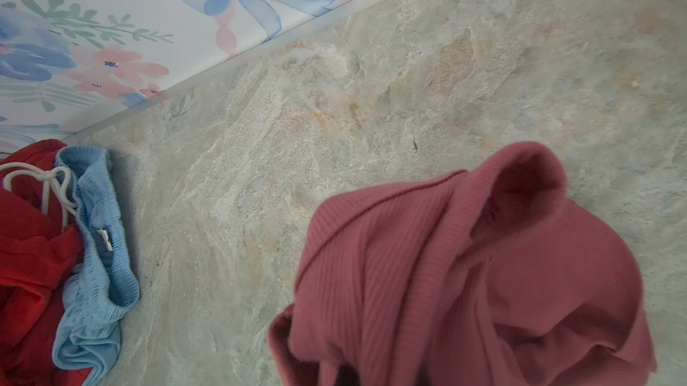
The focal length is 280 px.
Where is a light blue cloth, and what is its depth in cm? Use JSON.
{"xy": [101, 285], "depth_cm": 37.4}
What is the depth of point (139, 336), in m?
0.387
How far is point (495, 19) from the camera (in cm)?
26.2
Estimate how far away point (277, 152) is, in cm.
33.5
